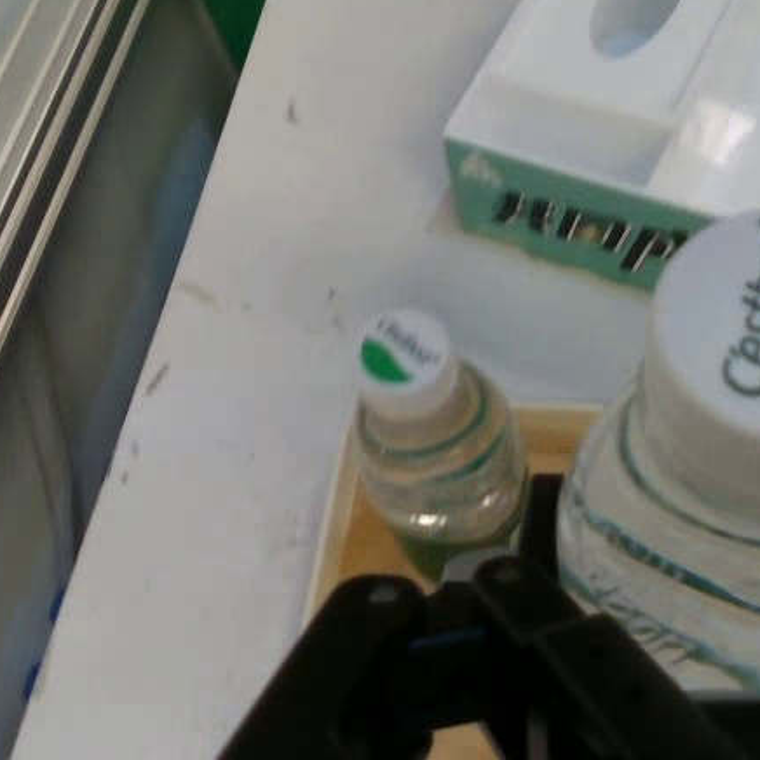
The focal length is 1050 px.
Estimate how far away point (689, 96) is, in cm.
49.9
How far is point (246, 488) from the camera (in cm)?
51.5
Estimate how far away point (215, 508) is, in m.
0.512
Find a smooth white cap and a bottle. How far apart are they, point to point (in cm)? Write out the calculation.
Smooth white cap: pixel (407, 358), depth ~ 31.3 cm
Bottle: pixel (433, 436), depth ~ 33.3 cm
Offset across the image ~ 2.6 cm
Depth offset = 33.3 - 31.3 = 2.0 cm
Distance = sqrt(offset across the image**2 + depth offset**2) = sqrt(2.6**2 + 2.0**2) = 3.3 cm
